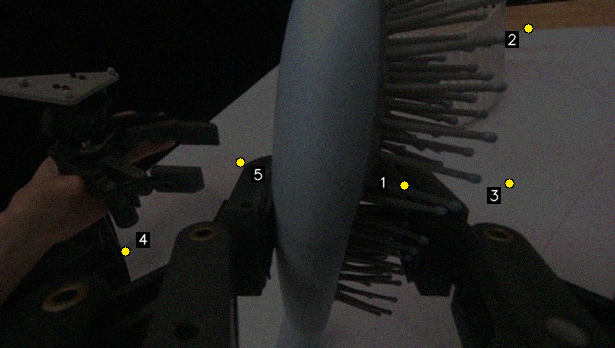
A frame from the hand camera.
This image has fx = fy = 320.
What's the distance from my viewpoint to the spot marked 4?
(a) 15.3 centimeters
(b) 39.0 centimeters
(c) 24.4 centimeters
(b)
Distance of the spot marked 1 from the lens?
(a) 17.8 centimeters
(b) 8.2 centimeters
(b)
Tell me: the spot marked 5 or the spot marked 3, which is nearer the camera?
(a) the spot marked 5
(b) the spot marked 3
(b)
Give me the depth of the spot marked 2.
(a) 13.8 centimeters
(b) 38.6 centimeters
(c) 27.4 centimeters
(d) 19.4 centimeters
(b)
